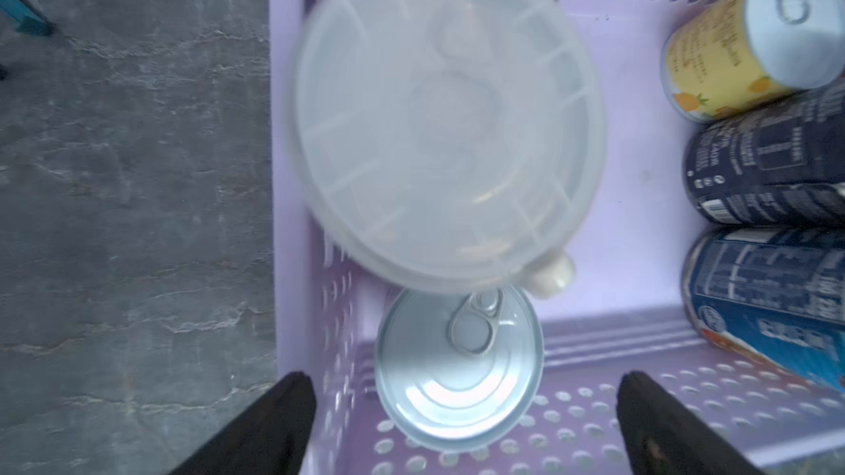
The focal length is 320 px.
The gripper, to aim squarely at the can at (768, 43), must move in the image up.
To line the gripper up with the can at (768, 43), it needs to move 17.4cm to the right.
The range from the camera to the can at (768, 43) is 18.1cm.
